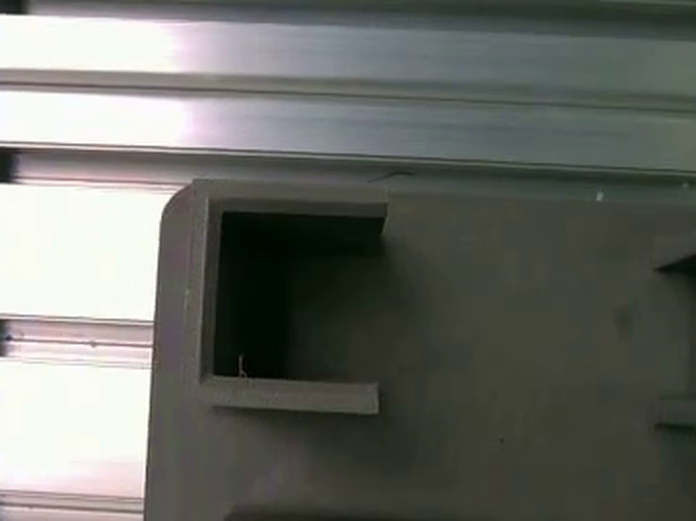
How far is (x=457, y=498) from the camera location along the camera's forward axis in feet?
0.53

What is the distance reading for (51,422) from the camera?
0.560 feet

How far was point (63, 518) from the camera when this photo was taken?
0.17m

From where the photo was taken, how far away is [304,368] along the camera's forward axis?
16.6 centimetres

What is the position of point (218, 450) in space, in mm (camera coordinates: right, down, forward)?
(-28, 41, 163)

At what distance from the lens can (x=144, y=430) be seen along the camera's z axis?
170mm

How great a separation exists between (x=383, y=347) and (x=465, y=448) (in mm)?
28

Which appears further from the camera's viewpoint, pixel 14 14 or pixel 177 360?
pixel 14 14

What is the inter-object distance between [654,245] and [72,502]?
0.14m

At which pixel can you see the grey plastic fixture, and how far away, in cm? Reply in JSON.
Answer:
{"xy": [570, 362], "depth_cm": 16.7}

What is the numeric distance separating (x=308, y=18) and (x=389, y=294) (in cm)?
6.9

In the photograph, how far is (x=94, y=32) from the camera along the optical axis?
7.32 inches

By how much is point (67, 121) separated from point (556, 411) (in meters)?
0.13

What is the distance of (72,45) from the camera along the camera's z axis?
0.607 ft

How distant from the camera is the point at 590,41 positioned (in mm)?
187

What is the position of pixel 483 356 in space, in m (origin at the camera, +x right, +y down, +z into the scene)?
(0.029, 0.021, 0.167)

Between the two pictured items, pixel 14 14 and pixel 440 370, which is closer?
pixel 440 370
